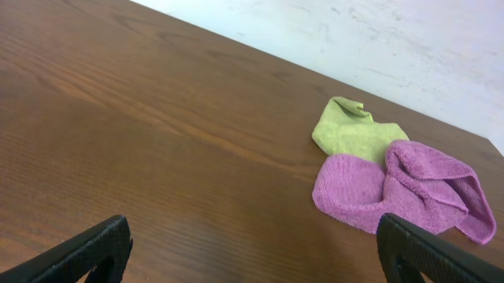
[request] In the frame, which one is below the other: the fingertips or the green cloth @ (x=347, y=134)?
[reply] the fingertips
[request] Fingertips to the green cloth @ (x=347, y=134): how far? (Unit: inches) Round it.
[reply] 13in
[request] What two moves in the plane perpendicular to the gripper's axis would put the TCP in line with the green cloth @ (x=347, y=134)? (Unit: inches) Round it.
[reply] right: 6in, down: 3in
